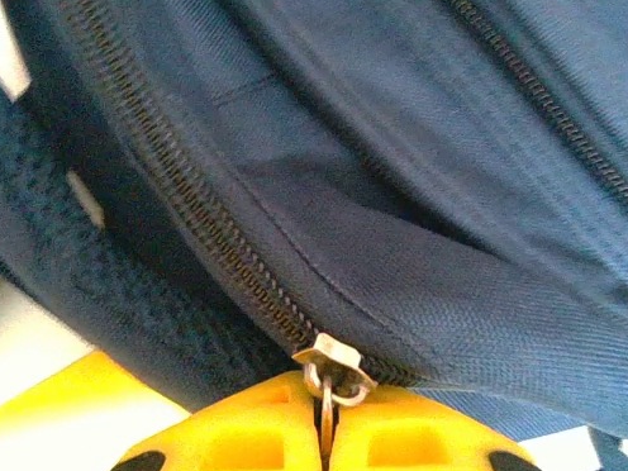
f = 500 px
- Distance of pixel [432, 108] from camera < 5.5 cm?
- no
- Distance of pixel [141, 457] from camera < 10 cm?
- yes
- Distance of pixel [399, 208] from camera < 20 cm?
- yes
- Distance of pixel [399, 338] from camera < 12 cm?
- yes
- Distance of pixel [565, 456] from camera < 30 cm?
- yes
- Distance of pixel [414, 163] from camera < 5 cm?
- no
- From this vantage point, how far off is pixel [414, 407]?
- In camera coordinates, pixel [414, 407] has a depth of 7.7 cm.
